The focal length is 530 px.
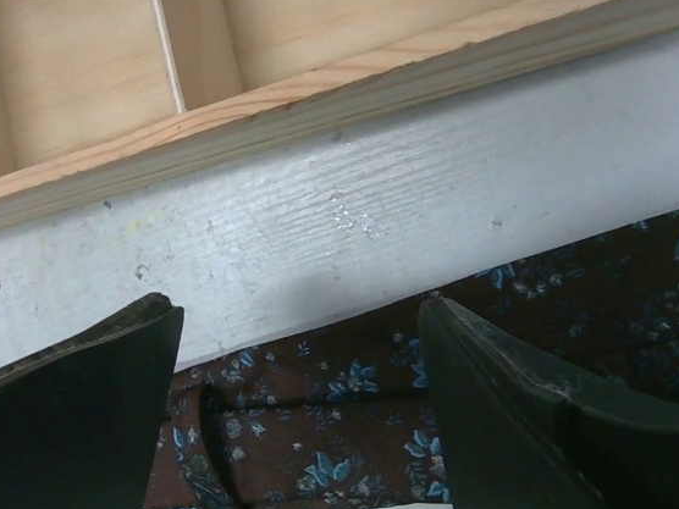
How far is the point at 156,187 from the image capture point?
204 mm

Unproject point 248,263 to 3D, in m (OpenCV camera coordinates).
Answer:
(-0.034, 0.003, 0.197)

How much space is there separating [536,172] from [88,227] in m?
0.17

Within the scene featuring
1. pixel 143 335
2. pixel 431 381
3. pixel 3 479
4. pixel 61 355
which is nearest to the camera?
pixel 3 479

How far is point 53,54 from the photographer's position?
20.9 cm

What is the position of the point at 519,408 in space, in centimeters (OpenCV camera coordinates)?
(2.8, 2.4, 8.4)

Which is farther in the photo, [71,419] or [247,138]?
[247,138]

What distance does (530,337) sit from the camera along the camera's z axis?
0.17 metres

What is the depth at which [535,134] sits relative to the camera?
0.555 feet

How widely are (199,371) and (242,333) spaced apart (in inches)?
0.88

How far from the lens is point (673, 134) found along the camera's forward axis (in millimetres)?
160

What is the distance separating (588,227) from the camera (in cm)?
16.8

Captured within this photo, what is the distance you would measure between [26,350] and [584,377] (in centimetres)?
22.8

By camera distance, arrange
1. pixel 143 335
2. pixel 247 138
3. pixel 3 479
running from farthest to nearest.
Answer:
pixel 247 138, pixel 143 335, pixel 3 479

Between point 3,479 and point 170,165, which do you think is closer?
point 3,479

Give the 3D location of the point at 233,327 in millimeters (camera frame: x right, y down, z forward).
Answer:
(-40, 28, 201)

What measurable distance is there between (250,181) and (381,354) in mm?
78

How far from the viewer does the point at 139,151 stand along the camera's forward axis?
0.15m

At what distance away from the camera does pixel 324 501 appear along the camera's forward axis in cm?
18.5

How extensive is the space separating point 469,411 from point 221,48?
0.464 feet

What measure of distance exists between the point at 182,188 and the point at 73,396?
13.0 cm

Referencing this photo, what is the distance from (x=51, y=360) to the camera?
8.9 cm

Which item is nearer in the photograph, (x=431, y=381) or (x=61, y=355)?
(x=61, y=355)
